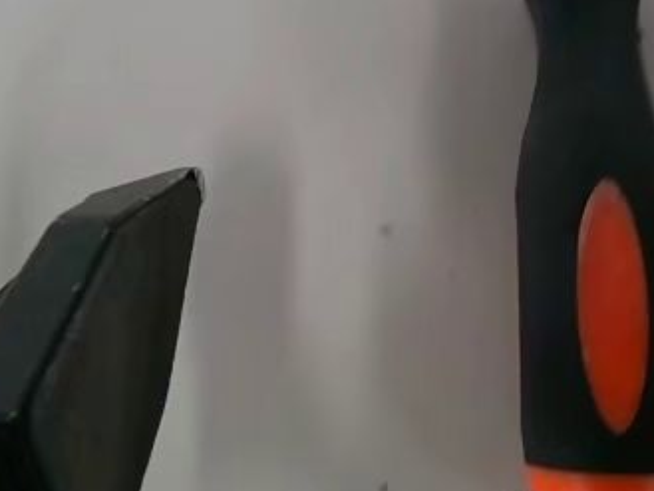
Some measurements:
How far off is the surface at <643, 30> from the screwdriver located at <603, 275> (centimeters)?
4.5 centimeters
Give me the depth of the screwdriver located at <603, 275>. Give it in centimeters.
10.1 centimeters
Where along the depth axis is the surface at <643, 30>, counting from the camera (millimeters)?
119 millimeters
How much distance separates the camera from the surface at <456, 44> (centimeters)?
12.4 centimeters
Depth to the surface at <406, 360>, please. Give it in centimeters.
12.2 centimeters
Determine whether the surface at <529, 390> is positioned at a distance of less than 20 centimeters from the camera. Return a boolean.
true
